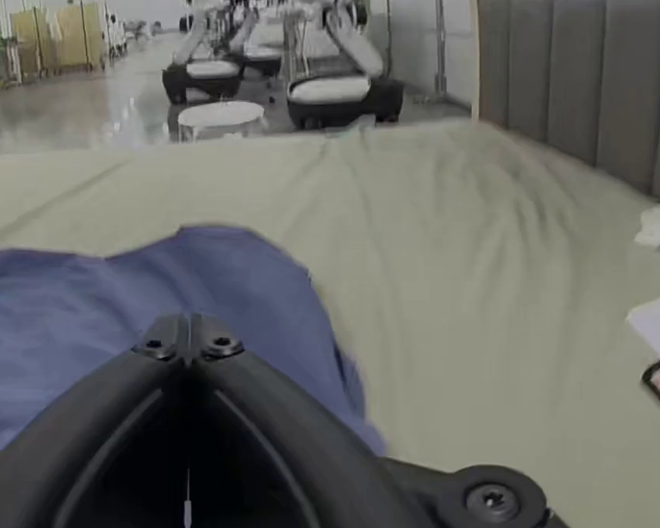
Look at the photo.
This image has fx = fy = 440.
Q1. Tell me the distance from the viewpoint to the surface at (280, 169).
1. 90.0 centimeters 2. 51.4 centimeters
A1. 1.

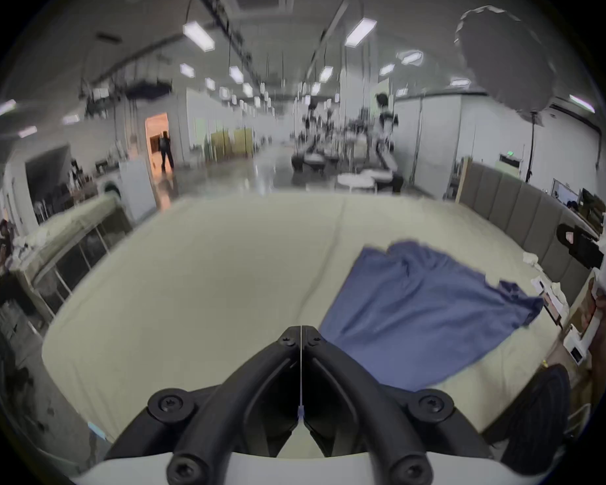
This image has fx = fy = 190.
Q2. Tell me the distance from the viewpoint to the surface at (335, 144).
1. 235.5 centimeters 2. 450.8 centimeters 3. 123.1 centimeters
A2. 2.

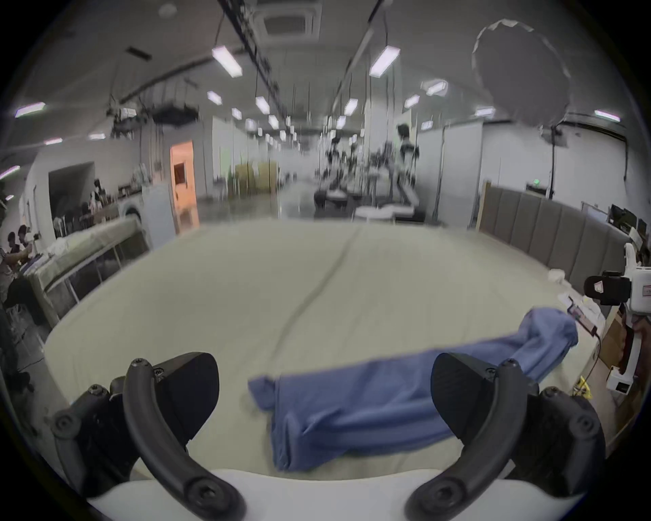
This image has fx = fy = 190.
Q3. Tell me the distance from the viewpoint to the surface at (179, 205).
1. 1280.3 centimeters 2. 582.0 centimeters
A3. 2.

